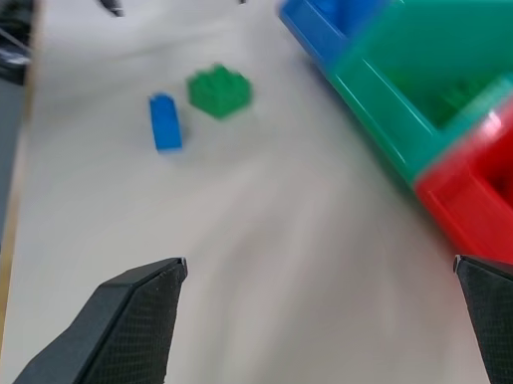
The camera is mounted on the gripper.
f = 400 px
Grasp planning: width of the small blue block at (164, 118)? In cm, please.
1.4
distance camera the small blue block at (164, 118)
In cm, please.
23.6
